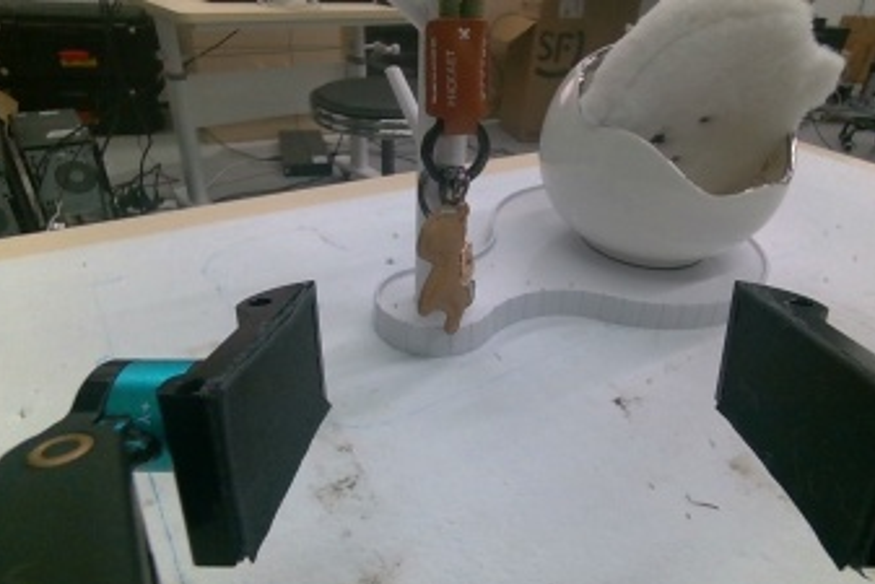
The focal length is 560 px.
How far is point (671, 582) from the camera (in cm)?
17.0
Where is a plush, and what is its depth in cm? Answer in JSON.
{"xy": [712, 79], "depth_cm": 25.5}
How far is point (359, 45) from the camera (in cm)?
177.0
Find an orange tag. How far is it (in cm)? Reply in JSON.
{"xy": [455, 94], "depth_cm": 20.8}
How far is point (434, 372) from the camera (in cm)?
24.4
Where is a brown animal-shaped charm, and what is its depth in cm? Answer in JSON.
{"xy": [442, 250], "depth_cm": 23.8}
